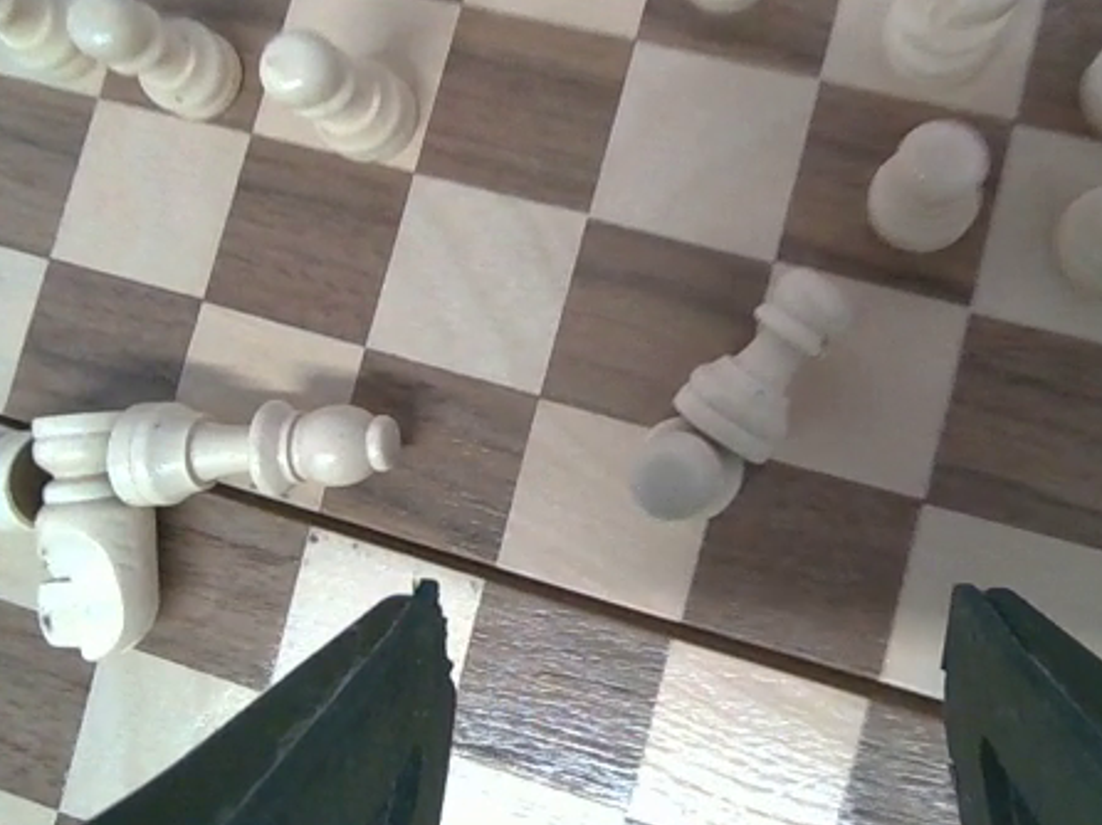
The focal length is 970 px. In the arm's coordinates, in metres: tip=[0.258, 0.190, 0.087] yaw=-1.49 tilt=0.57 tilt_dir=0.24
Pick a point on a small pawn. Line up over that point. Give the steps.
Small pawn: at (181, 62)
Going straight down, the gripper lands at: (731, 562)
Gap right in the picture ~ -0.086 m
Gap up in the picture ~ 0.079 m
Picture right, in the arm's axes = (cos(yaw), sin(yaw)) = (cos(-1.49), sin(-1.49)) = (0.081, -0.997)
Picture up, in the arm's axes = (-sin(yaw), cos(yaw)) = (0.997, 0.081)
Move = gap right * picture right + gap up * picture up = -0.086 * (0.081, -0.997) + 0.079 * (0.997, 0.081) = (0.072, 0.092) m
New position = tip + move = (0.258, 0.190) + (0.072, 0.092) = (0.330, 0.282) m
Distance to move = sqrt(0.072**2 + 0.092**2) = 0.117 m
Already lined up (within 0.02 m)? 0.117 >= 0.02, so no
